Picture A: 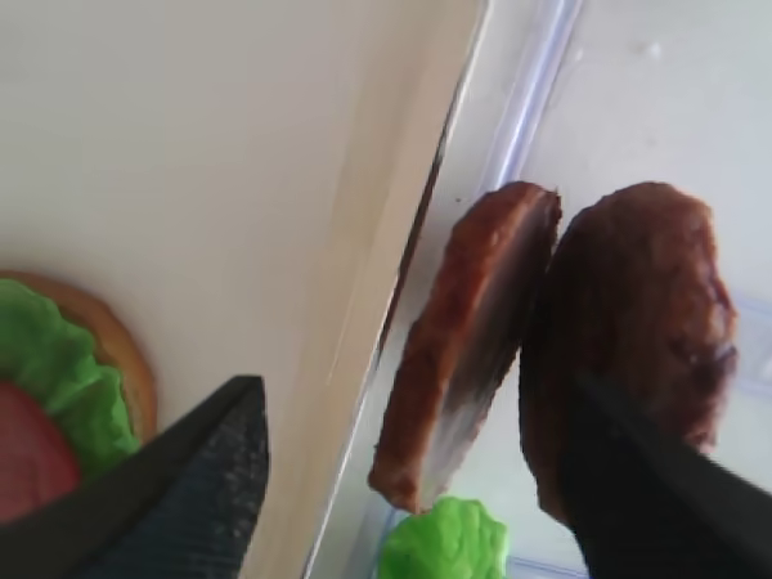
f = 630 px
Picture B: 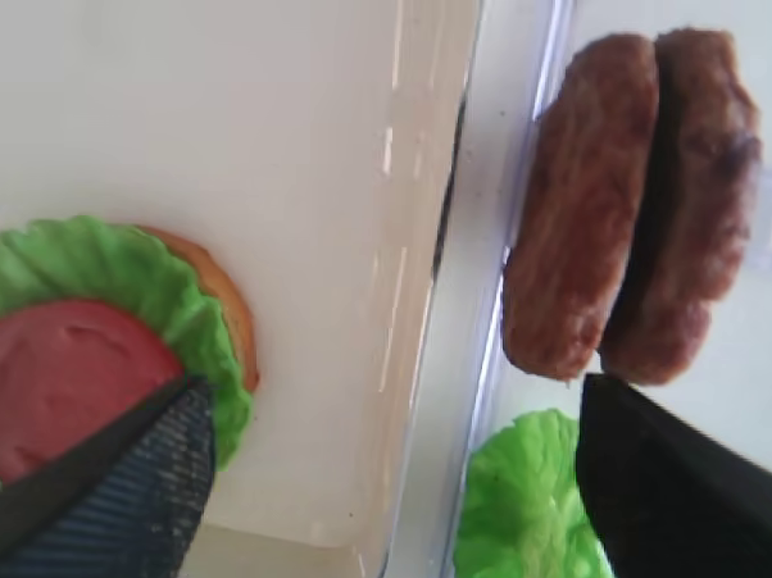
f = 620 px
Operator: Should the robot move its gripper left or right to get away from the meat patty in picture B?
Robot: left
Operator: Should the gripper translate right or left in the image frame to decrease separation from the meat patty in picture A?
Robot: right
